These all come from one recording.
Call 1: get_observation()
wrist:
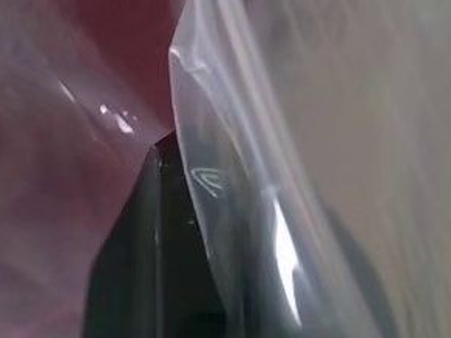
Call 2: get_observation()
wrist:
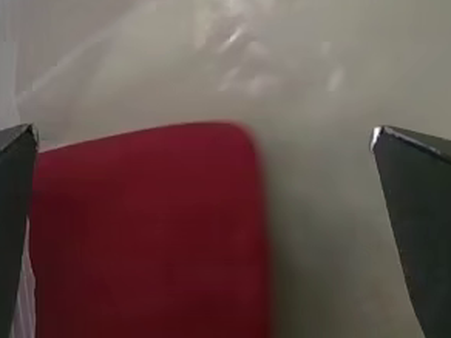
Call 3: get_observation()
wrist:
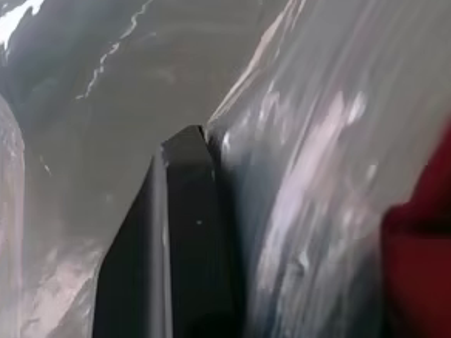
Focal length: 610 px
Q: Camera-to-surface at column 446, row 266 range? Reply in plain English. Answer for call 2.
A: Seen from the camera, the surface at column 446, row 266 lies at a depth of 0.085 m.
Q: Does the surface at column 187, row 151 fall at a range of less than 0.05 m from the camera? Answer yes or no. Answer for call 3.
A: No.
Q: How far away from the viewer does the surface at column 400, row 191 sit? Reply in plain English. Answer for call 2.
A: The surface at column 400, row 191 has a depth from the camera of 0.100 m.
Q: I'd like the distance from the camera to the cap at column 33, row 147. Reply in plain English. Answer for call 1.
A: The camera's distance to the cap at column 33, row 147 comes out to 0.111 m.
